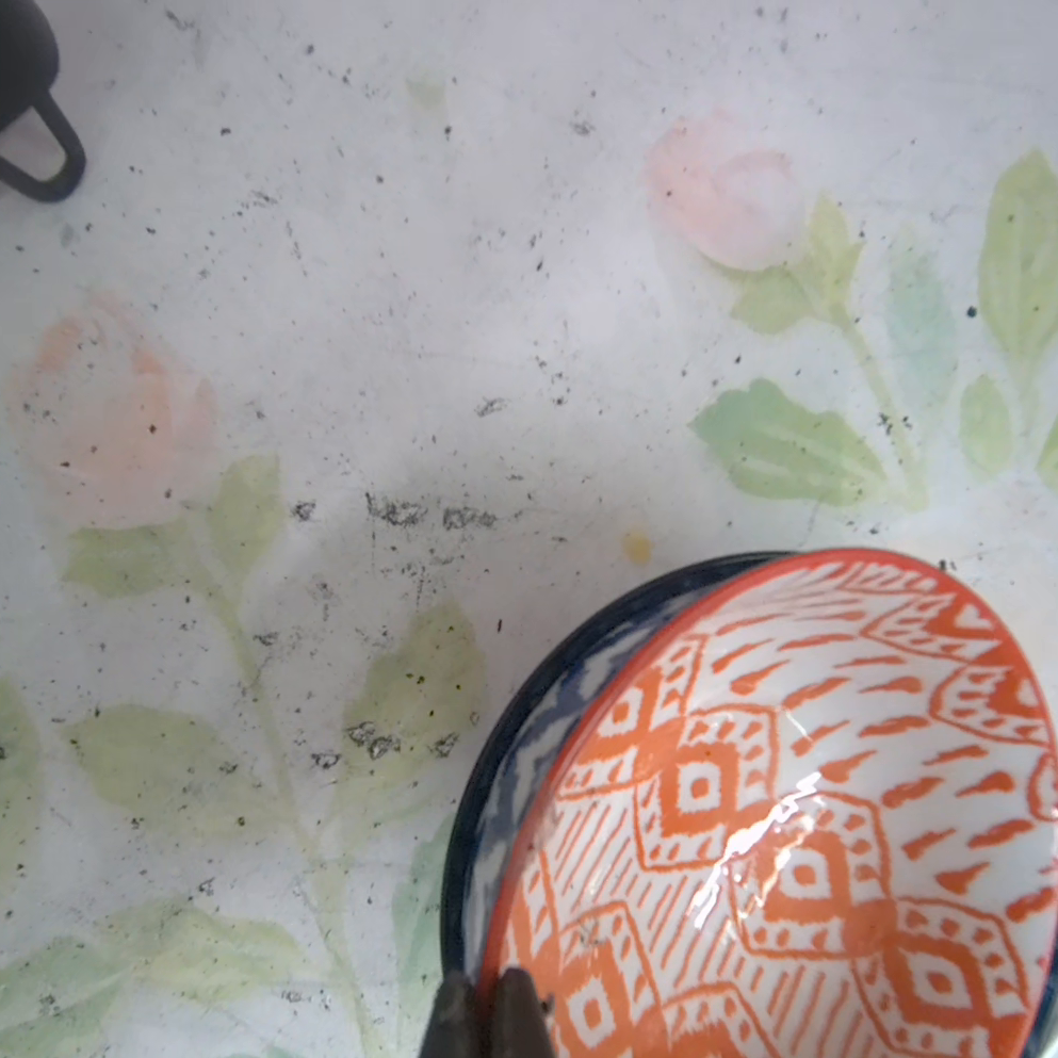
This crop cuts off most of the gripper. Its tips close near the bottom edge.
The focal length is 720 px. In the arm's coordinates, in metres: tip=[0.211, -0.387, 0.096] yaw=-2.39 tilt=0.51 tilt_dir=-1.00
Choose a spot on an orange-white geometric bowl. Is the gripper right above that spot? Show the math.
Orange-white geometric bowl: at (785, 893)
Spot straight below the gripper: (446, 844)
Offset right in the image ≈ 0.070 m
Offset up in the image ≈ -0.003 m
Image right, in the arm's axes = (cos(yaw), sin(yaw)) = (cos(-2.39), sin(-2.39)) = (-0.731, -0.683)
Image up, in the arm's axes = (-sin(yaw), cos(yaw)) = (0.683, -0.731)
Move = offset right × image right + offset up × image up = 0.070 × (-0.731, -0.683) + (-0.003) × (0.683, -0.731) = (-0.053, -0.046) m
Goal = tip + move = (0.211, -0.387) + (-0.053, -0.046) = (0.158, -0.433) m
Length of the move = √((-0.053)² + (-0.046)²) = 0.070 m
Lined up (within 0.02 m)? 0.070 ≥ 0.02, so no
